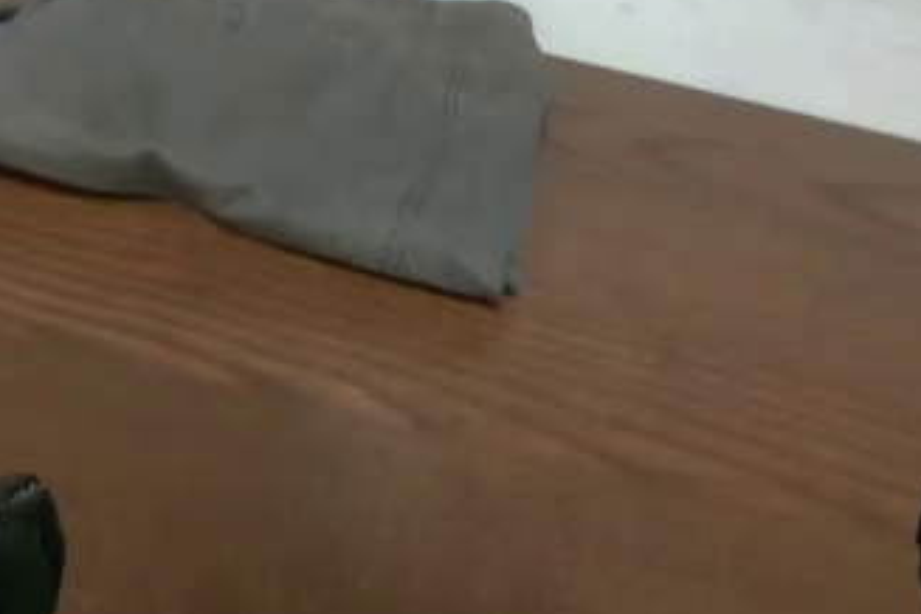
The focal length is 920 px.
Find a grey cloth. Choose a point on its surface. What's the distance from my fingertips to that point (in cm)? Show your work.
Where the fingertips would meet: pixel (484, 520), depth ≈ 9.5 cm
Grey cloth: pixel (240, 85), depth ≈ 43.1 cm
Forward = object depth − fingertip depth = 43.1 − 9.5 = 33.6 cm
Right of the fingertips ≈ -11.8 cm
Down from the fingertips ≈ -8.6 cm
Total distance = √(forward² + right² + down²) = √(33.6² + (-11.8)² + (-8.6)²) = 36.6 cm
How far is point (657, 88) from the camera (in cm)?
59.7
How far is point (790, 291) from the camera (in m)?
0.43
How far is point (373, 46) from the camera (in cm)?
48.3
